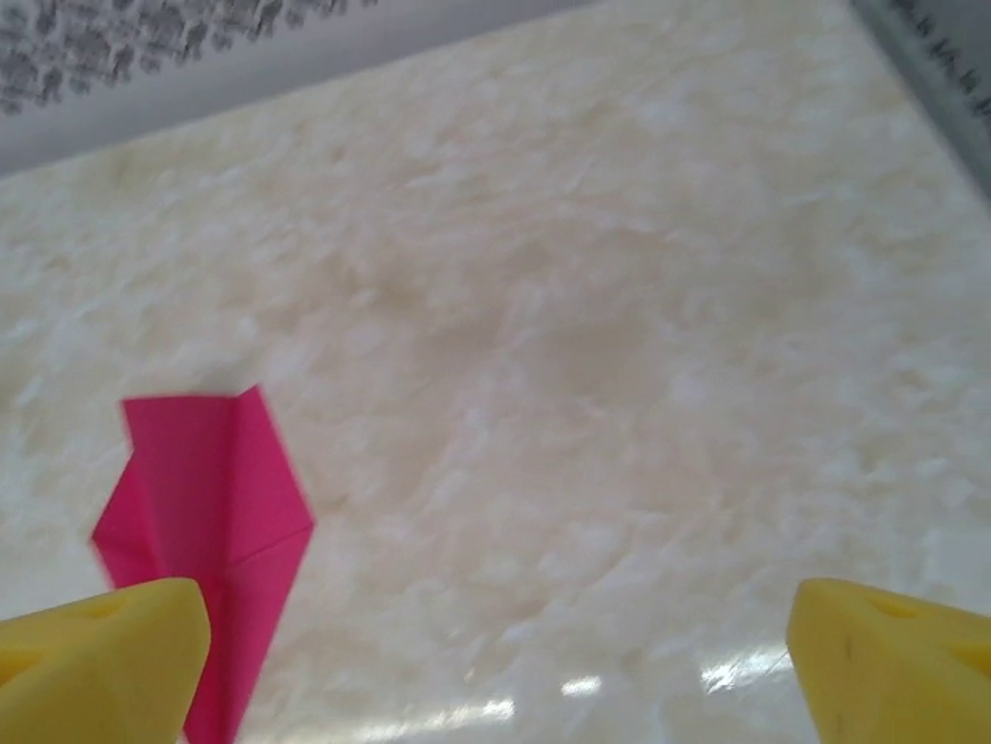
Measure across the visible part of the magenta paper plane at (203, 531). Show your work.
Actual span ≈ 15.2 cm
Edge pixels: (149, 399), (259, 669)
Span in pixels = √((259 − 149)² + (669 − 399)²) = 292 px
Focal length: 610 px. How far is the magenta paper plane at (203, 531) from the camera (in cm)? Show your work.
Depth = focal length × actual span ÷ span in pixels = 610 × 15.2 ÷ 292 = 31.8 cm
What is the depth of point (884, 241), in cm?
33.9
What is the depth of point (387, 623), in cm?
29.5
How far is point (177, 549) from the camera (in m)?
0.309
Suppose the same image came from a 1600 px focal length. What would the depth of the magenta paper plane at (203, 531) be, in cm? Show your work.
Depth = focal length × actual span ÷ span in pixels = 1600 × 15.2 ÷ 292 = 83.3 cm
